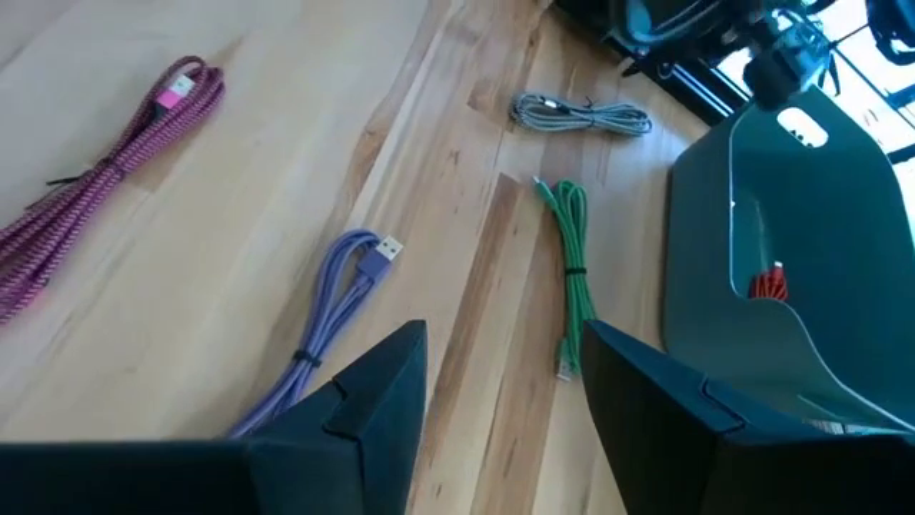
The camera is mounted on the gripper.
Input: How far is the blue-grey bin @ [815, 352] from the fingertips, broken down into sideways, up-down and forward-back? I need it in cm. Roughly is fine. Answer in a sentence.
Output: For the tool tip to get to the blue-grey bin, move it 20cm to the right, 9cm down and 14cm forward.
